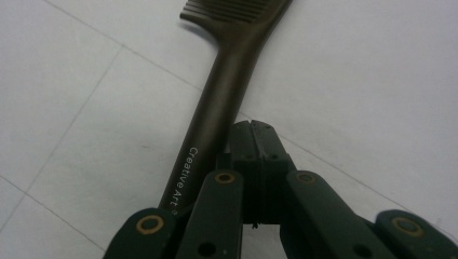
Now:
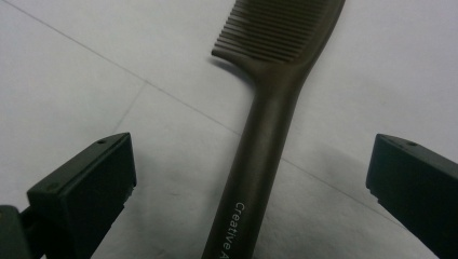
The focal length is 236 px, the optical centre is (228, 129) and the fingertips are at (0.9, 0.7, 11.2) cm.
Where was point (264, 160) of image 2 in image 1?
[219, 110]
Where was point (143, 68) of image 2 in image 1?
[120, 33]
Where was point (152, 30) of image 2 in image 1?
out of view
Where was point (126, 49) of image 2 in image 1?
[106, 16]
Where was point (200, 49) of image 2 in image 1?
[171, 13]
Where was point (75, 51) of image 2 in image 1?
[60, 19]
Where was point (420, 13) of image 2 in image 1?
out of view
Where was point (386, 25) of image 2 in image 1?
out of view
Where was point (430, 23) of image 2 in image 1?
out of view
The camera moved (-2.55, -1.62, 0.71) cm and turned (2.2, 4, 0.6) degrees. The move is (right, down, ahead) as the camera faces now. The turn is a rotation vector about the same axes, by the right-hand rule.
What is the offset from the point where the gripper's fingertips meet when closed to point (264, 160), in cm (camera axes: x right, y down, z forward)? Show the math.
In image 1: (219, 110)
Lens distortion: small
Corrected for the turn = (219, 110) rotated by (-2.2, -4, -0.6) degrees = (202, 119)
Parallax in x = 202 - 264 = -62 px
Pixels from centre = 202 - 228 = -26 px
Depth = (focal length · move right - pixels from centre · move ahead) / parallax = (236 · (-2.55) - (-26) · 0.71) / (-62) = (-601.8 - (-18.46)) / (-62) = -583.34 / (-62) = 9.4 cm
Right of the camera = (x - centre x) · depth / focal length = (264 - 228) · 9.4 / 236 = 1.4 cm
Down from the camera = (y - centre y) · depth / focal length = (160 - 129) · 9.4 / 236 = 1.2 cm
Offset = (right, down, depth) - fingertips = (1.4, 1.2, 9.4) - (0.9, 0.7, 11.2) = (0.5, 0.5, -1.8) cm
Between the fingers? yes
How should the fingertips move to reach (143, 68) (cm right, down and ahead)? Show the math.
In image 1: (120, 33)
Lens distortion: small
Corrected for the turn = (120, 33) rotated by (-2.2, -4, -0.6) degrees = (100, 41)
Parallax in x = 100 - 143 = -43 px
Pixels from centre = 100 - 228 = -128 px
Depth = (focal length · move right - pixels from centre · move ahead) / parallax = (236 · (-2.55) - (-128) · 0.71) / (-43) = (-601.8 - (-90.88)) / (-43) = -510.92 / (-43) = 11.9 cm
Right of the camera = (x - centre x) · depth / focal length = (143 - 228) · 11.9 / 236 = -4.3 cm
Down from the camera = (y - centre y) · depth / focal length = (68 - 129) · 11.9 / 236 = -3.1 cm
Offset = (right, down, depth) - fingertips = (-4.3, -3.1, 11.9) - (0.9, 0.7, 11.2) = (-5.2, -3.8, 0.7) cm
Between the fingers? no
